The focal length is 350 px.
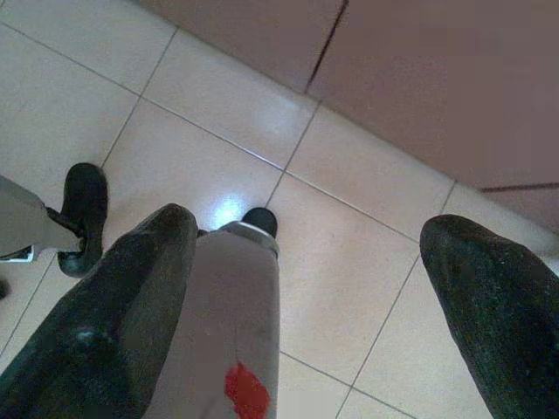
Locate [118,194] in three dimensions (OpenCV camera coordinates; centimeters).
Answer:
(-28.6, -1.7, 62.7)

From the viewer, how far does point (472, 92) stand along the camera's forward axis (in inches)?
14.19

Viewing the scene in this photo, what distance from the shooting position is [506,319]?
0.07m

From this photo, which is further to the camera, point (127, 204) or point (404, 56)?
point (127, 204)

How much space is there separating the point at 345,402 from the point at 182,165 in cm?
54.1

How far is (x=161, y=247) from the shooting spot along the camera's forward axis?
7.4 centimetres

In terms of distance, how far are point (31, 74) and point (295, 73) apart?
0.46 meters

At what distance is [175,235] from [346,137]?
589 mm

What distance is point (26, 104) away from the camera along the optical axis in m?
0.61

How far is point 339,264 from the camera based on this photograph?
0.65 meters

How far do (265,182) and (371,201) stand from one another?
0.644ft

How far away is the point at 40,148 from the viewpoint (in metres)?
0.62

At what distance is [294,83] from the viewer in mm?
578

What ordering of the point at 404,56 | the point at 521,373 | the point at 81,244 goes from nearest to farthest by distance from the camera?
the point at 521,373 → the point at 404,56 → the point at 81,244

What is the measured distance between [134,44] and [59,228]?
338 millimetres

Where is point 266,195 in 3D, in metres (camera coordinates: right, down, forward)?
(-0.021, -0.016, 0.638)

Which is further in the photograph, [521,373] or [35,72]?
[35,72]

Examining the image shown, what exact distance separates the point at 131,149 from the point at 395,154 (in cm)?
47.6

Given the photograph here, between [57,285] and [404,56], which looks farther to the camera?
[57,285]

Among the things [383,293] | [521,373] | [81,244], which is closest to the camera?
[521,373]

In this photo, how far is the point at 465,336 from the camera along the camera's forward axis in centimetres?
7.8

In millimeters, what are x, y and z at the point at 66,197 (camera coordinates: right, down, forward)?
(-371, -10, 613)

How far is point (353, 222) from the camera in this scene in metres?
0.65
